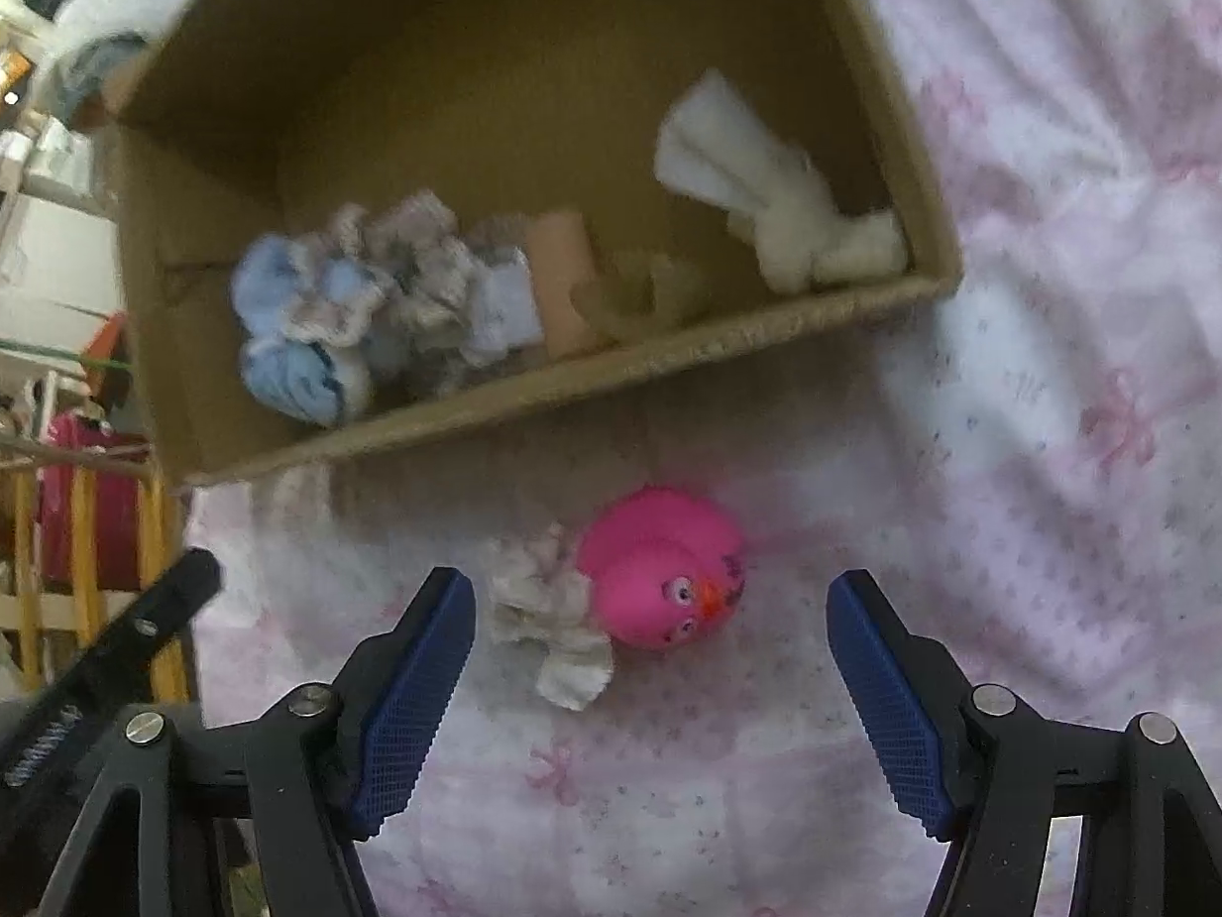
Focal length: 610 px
Question: The round pink toy at 659,556 width in cm?
Answer: 4.2

Question: How much distance separates the camera from the round pink toy at 659,556 in cm?
Answer: 14.3

Question: Give me the depth of the small frilly cloth scrap at 357,305. Answer in cm.
Answer: 18.7

Question: Distance, the small frilly cloth scrap at 357,305 to the brown cardboard box at 478,10 in cm?
Answer: 13.4

